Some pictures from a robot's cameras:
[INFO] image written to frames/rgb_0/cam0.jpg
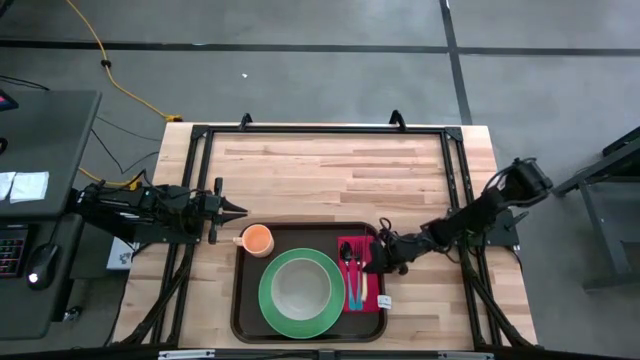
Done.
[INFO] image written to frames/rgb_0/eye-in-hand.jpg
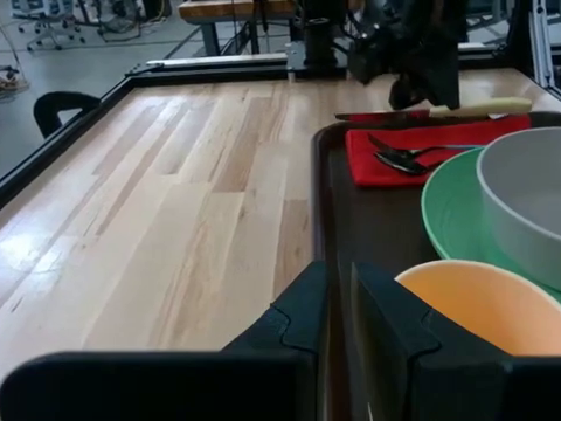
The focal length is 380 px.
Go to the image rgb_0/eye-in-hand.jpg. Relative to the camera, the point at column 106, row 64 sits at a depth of 378.3 cm.
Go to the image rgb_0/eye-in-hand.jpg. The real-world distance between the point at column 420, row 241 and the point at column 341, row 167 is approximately 14.9 cm.
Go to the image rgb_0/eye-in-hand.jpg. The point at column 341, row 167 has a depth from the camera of 44.6 cm.
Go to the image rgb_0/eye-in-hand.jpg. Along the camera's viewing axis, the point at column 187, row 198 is 43.2 cm out.
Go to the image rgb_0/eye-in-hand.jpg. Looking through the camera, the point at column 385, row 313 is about 7.4 cm away.
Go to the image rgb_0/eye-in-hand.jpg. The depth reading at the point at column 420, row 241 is 33.0 cm.
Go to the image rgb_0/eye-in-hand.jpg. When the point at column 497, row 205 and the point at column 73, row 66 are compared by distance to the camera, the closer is the point at column 497, row 205.
